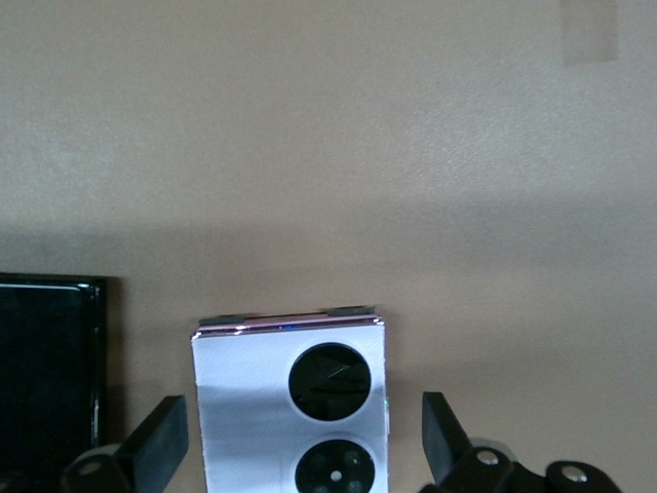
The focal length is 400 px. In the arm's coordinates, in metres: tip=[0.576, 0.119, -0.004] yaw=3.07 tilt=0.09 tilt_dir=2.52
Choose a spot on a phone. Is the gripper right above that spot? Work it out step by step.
Phone: pixel (291, 385)
Going straight down, the gripper lands at: (306, 401)
Error right in the picture ≈ -0.006 m
Error up in the picture ≈ 0.012 m
Picture right, in the arm's axes = (cos(yaw), sin(yaw)) = (cos(3.07), sin(3.07)) = (-0.997, 0.072)
Picture up, in the arm's axes = (-sin(yaw), cos(yaw)) = (-0.072, -0.997)
Move = error right * picture right + error up * picture up = -0.006 * (-0.997, 0.072) + 0.012 * (-0.072, -0.997) = (0.005, -0.012) m
Goal = tip + move = (0.576, 0.119) + (0.005, -0.012) = (0.581, 0.107) m
Length of the move = sqrt(0.005^2 + (-0.012)^2) = 0.013 m
Lined up (within 0.02 m)? 0.013 < 0.02, so yes
